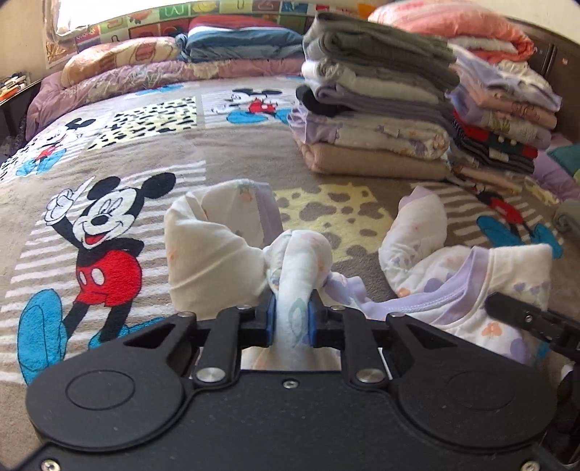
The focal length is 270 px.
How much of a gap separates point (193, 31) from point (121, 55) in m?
0.339

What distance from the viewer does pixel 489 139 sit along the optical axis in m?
0.366

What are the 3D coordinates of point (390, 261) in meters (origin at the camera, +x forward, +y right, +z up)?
(0.242, 0.093, -0.026)

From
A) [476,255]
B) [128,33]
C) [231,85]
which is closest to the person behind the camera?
[476,255]

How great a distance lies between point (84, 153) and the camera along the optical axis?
44.1cm

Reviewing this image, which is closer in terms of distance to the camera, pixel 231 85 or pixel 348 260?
pixel 348 260

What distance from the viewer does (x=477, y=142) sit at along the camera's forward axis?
1.248 feet

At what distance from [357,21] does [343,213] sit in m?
0.268

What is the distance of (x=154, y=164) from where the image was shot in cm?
39.0

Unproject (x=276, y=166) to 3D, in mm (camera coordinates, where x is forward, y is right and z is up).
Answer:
(393, -22, 99)

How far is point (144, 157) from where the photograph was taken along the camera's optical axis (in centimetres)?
40.9

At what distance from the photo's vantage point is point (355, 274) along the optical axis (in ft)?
0.842

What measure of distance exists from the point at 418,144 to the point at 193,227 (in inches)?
14.67

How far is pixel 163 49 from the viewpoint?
0.863 m

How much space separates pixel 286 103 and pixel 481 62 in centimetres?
48.1

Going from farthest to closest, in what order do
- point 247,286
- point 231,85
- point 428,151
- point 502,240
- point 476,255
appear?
1. point 231,85
2. point 428,151
3. point 502,240
4. point 476,255
5. point 247,286

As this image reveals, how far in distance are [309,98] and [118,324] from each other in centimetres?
35.0

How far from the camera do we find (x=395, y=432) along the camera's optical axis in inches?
1.59

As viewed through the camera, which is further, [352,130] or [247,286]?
[352,130]

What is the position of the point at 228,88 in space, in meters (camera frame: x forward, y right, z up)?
(0.769, -0.204, 0.466)

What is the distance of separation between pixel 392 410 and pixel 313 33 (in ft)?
1.362

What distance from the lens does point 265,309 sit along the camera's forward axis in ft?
0.366

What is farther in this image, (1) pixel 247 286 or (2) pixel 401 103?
(2) pixel 401 103
